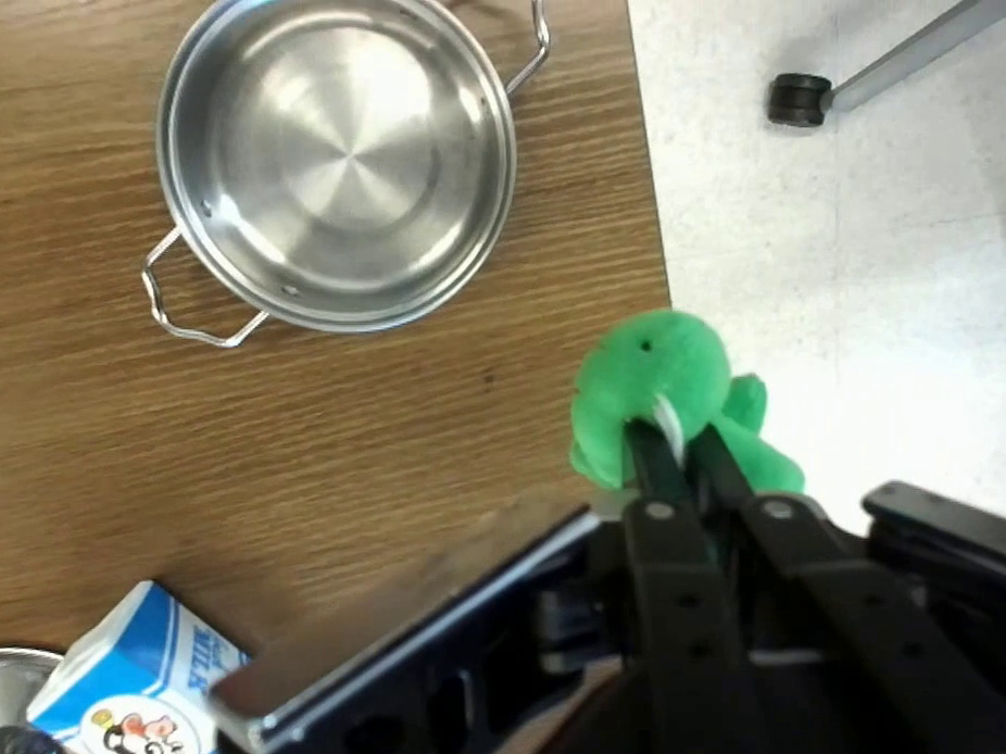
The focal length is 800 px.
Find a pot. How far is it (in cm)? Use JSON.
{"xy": [341, 174], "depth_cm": 24.9}
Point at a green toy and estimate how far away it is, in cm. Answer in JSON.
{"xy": [658, 363], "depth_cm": 16.8}
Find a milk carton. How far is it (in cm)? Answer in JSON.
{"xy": [151, 679], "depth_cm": 25.0}
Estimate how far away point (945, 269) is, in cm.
100.5
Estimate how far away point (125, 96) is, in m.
0.24
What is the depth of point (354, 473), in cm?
28.6
